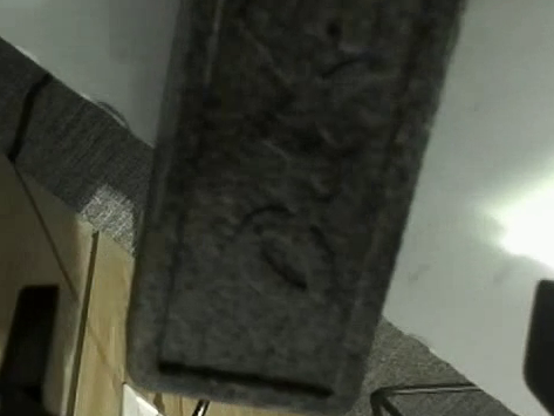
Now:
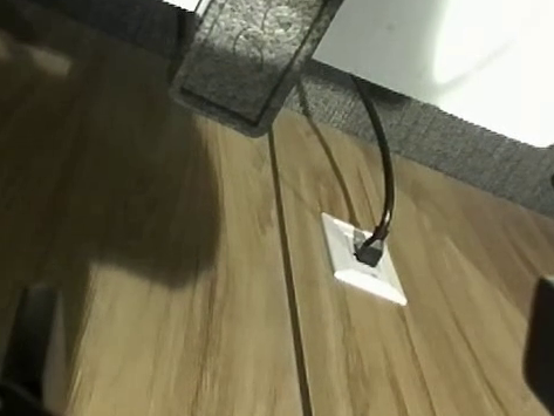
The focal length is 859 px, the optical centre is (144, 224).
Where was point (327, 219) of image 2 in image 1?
[129, 394]
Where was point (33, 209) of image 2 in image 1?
out of view
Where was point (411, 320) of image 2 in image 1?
out of view
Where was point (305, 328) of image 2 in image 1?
out of view
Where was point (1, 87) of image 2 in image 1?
out of view
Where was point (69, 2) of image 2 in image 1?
out of view
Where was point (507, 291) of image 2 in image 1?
out of view
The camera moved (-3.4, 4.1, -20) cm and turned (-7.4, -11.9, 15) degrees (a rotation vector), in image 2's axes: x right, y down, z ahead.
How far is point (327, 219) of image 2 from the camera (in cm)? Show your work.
In image 1: (129, 394)
Lens distortion: small
Without the rotation = (129, 394) rotated by (7.4, 11.9, -15) degrees = (337, 259)
Shift in y = 259 - 219 = 40 px
Pixels from centre = 259 - 224 = 35 px
Depth = (focal length * move down - pixels from centre * move ahead) / shift = (859 * 4.1 - 35 * (-20)) / 40 = (3521.9 - (-700)) / 40 = 4221.9 / 40 = 105.5 cm
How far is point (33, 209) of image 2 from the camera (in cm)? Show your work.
In image 1: out of view, so can't triangulate
Depth by eye ≈ 80.4 cm
